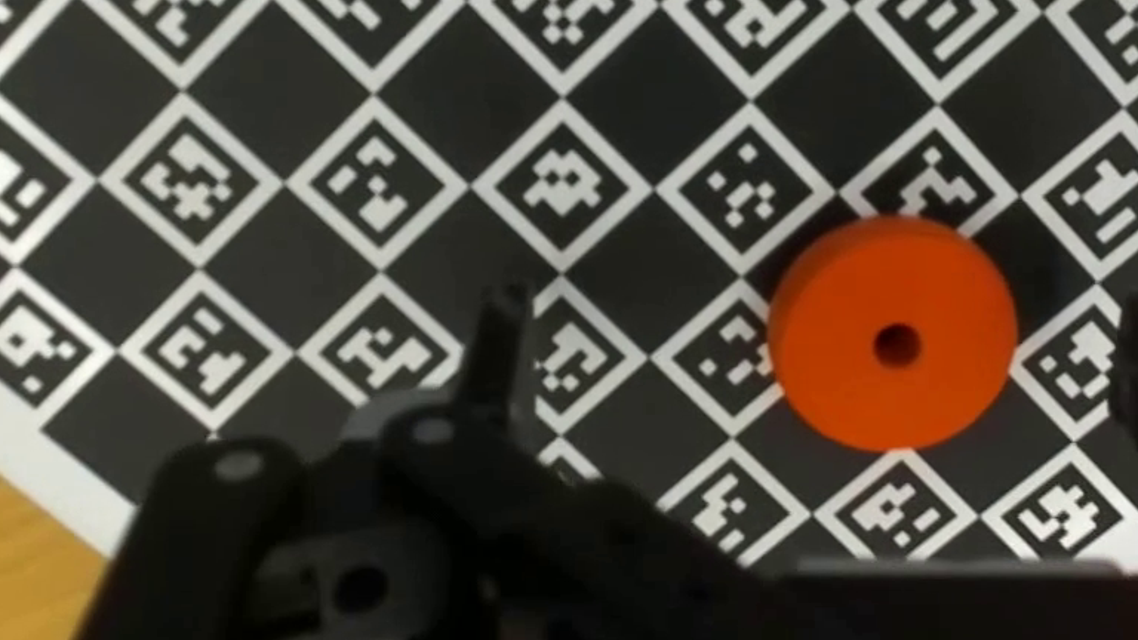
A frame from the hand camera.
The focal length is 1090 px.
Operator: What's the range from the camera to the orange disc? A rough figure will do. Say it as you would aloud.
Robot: sixteen centimetres
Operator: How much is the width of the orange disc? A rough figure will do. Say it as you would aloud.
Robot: four centimetres
